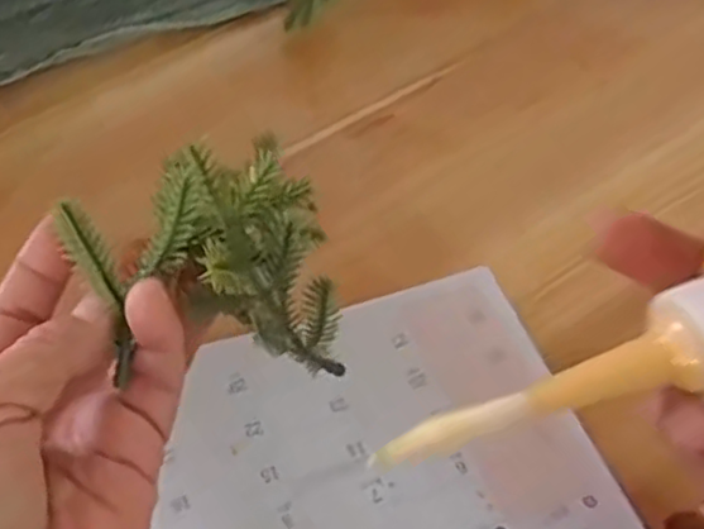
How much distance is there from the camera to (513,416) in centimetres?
22.0

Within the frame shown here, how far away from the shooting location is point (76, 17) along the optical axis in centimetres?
39.1

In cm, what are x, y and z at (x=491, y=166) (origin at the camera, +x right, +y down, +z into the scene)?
(6.0, -4.4, 39.2)

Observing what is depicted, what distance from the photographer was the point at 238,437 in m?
0.298

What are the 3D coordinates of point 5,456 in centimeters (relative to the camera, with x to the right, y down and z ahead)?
(-8.5, 4.7, 19.2)

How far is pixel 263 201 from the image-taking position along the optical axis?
9.17 inches

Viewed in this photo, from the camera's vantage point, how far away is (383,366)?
0.324 m

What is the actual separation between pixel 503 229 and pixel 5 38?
0.248 metres

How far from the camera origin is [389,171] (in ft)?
1.236

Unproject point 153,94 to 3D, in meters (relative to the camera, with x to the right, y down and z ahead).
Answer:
(-0.093, -0.079, 0.376)

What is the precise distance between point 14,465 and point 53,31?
0.839 feet

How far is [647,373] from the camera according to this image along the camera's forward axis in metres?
0.222

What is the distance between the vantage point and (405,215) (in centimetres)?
37.0

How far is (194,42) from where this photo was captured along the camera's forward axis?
0.393 meters

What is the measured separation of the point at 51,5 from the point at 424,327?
0.805 ft
